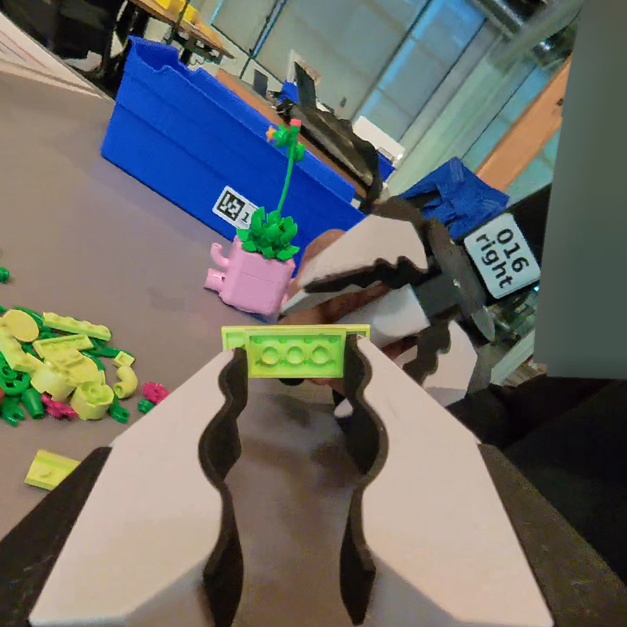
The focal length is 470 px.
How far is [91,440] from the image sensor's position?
19.1 cm

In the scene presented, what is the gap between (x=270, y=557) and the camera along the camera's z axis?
19.7 centimetres

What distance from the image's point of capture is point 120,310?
0.286m

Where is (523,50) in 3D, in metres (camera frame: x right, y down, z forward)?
(2.001, -2.452, 5.221)

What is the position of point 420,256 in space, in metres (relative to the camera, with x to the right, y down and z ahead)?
(0.048, -0.023, 0.227)

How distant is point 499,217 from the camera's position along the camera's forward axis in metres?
0.270

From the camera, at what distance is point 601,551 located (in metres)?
0.204

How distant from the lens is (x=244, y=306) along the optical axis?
38.7cm

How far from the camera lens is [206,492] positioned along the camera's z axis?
0.255 ft

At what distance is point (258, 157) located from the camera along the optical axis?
0.478 metres

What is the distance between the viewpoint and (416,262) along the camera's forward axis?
0.217 meters

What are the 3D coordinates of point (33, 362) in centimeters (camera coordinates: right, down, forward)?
(-11.9, 2.2, 19.3)

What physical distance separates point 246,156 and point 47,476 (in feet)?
1.242
